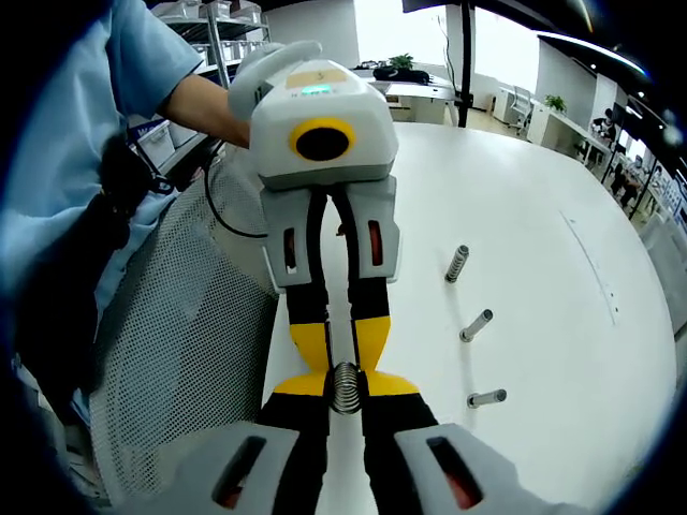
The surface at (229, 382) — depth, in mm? 206
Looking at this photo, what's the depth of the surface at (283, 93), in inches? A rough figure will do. 3
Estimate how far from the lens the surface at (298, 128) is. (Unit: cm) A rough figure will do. 8
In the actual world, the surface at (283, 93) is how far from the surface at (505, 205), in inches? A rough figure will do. 17
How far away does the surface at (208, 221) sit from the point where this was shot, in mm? 237
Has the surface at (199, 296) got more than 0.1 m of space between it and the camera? yes
